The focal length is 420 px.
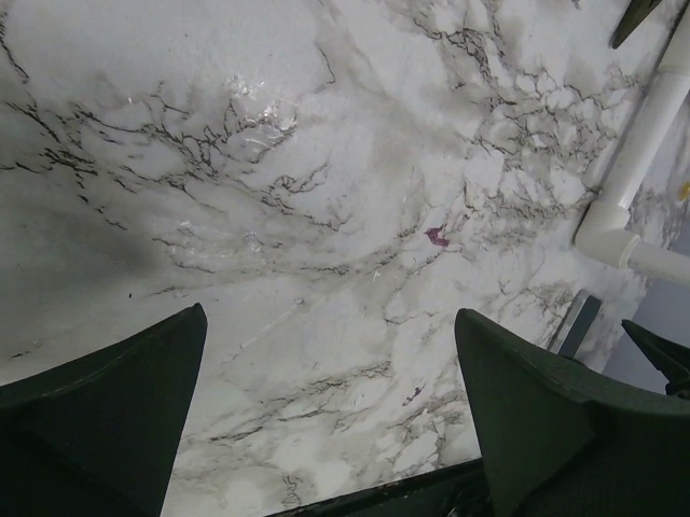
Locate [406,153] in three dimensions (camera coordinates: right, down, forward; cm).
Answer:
(3.1, -5.8, 22.1)

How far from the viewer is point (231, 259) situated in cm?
18.2

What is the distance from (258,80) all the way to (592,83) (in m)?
0.270

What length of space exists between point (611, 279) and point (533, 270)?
228mm

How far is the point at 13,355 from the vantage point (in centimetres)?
14.4

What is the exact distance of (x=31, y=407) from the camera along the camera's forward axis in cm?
6.8

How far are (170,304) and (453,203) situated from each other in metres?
0.173

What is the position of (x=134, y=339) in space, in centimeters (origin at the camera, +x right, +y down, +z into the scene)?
(-5.6, 2.0, 11.0)

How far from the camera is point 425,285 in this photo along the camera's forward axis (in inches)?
10.96

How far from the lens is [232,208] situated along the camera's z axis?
17.3cm

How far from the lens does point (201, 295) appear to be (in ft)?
0.589

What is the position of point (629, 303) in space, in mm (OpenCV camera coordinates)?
(420, 59, 626)

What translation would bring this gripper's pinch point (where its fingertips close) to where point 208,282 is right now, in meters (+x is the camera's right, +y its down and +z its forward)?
(-0.053, -0.011, 0.030)

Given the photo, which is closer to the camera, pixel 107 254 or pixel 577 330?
pixel 107 254

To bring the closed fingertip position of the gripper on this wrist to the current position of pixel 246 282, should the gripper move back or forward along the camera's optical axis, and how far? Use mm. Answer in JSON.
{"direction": "forward", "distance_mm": 42}

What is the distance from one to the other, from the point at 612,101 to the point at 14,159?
396mm

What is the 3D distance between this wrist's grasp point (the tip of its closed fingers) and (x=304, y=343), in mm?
86

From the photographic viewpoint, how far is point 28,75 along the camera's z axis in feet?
0.387

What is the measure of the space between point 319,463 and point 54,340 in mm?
193

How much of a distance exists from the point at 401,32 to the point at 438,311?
0.601ft

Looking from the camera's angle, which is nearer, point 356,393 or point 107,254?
point 107,254

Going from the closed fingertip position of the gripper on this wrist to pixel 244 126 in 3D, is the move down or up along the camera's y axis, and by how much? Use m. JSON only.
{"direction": "up", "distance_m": 0.072}

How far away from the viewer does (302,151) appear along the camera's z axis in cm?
18.2

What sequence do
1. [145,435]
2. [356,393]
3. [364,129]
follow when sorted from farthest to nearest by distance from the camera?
1. [356,393]
2. [364,129]
3. [145,435]

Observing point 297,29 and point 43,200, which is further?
point 297,29

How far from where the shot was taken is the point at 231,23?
145 mm

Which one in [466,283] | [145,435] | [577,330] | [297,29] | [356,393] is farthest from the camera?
[577,330]
